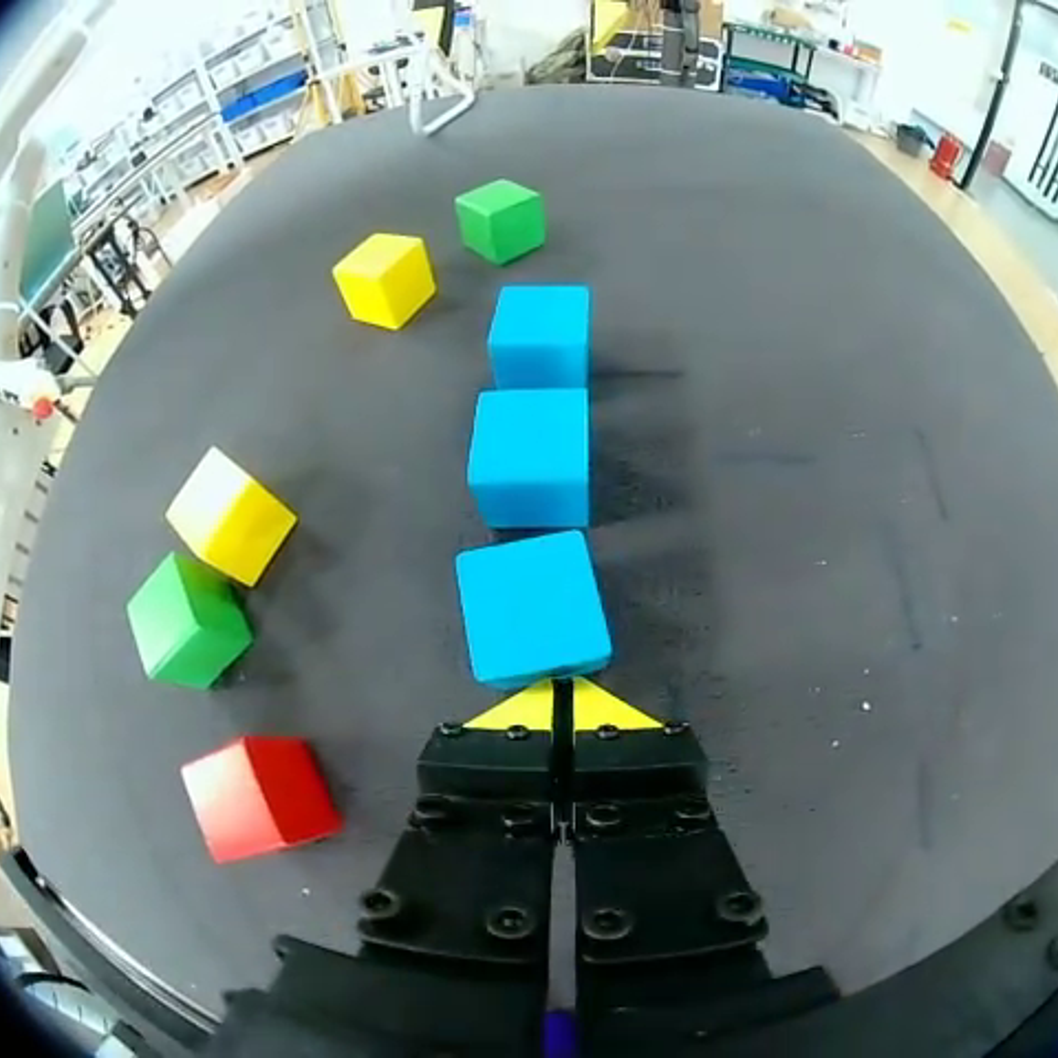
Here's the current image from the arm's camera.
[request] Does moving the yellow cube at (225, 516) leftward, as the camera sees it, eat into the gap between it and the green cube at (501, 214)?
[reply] no
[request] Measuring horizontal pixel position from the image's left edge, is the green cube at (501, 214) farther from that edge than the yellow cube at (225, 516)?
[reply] yes
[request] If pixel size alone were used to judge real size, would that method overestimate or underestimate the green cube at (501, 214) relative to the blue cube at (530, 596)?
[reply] underestimate
